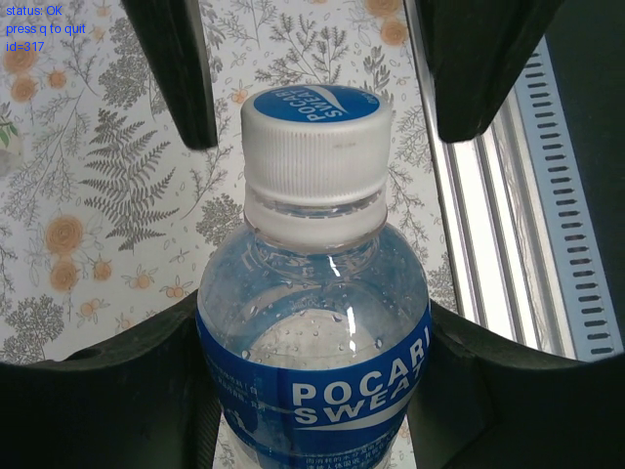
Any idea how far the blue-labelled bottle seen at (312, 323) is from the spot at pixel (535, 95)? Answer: 40.2 centimeters
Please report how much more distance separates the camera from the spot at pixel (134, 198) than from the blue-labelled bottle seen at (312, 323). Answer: 30.4 centimeters
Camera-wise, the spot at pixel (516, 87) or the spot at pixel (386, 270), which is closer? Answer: The spot at pixel (386, 270)
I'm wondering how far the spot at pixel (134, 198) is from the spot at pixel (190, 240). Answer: 7.5 centimeters
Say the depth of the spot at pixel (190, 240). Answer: 37.1 centimeters
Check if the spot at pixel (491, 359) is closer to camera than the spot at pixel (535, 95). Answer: Yes
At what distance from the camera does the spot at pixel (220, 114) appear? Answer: 39.3 centimeters
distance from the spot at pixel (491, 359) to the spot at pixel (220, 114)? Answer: 37.5 centimeters
